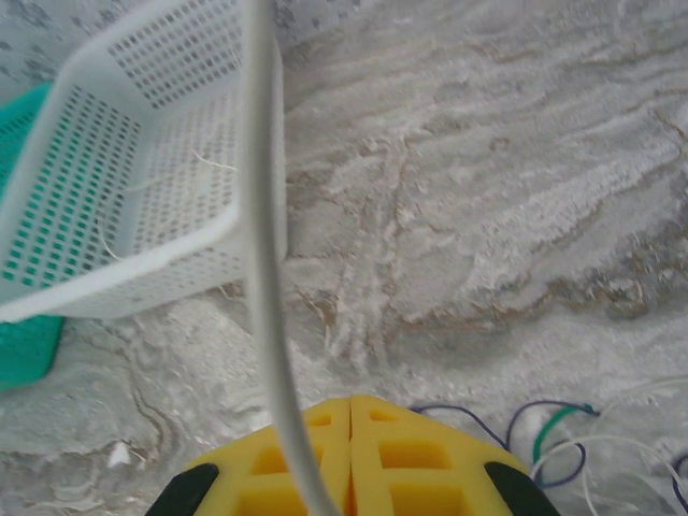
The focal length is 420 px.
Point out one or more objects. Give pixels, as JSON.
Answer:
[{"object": "cables", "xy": [543, 434]}, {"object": "thick pale cord", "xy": [253, 215]}]

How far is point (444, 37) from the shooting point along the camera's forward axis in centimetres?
39.1

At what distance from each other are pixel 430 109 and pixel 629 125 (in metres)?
0.146

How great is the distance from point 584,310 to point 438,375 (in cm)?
9.1

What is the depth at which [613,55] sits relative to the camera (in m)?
0.305

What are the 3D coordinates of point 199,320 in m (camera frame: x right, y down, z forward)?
(-0.123, 0.052, 0.352)

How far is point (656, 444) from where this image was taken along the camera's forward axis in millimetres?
197

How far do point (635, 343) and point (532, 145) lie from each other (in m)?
0.150

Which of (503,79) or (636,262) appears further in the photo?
(503,79)

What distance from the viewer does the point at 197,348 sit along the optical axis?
0.340 metres

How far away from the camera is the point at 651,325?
0.219m

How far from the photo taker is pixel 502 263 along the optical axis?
0.879ft

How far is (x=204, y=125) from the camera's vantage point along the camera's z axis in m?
0.478

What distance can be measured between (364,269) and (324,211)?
71 mm

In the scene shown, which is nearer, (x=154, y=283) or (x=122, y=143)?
(x=154, y=283)

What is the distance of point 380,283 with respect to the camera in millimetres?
298

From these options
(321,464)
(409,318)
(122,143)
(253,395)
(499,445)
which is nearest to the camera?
(321,464)

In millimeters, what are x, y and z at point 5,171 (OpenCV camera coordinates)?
(-452, -116, 553)
